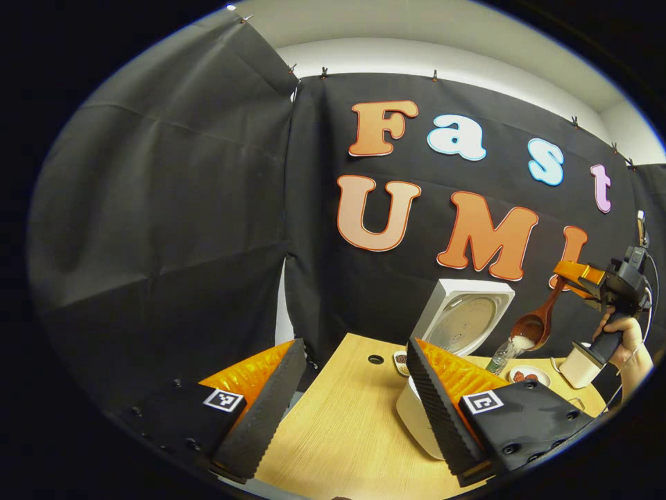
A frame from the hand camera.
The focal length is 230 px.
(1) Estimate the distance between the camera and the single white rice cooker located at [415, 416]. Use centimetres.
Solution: 30.5cm.
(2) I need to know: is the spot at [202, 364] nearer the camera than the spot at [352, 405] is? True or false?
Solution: False.
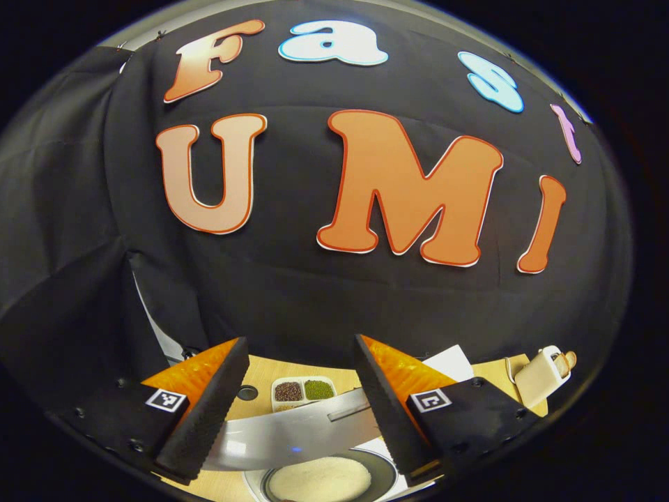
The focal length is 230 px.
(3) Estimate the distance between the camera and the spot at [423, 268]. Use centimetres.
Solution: 44.0cm.
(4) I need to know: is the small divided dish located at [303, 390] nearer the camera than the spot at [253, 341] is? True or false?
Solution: True.
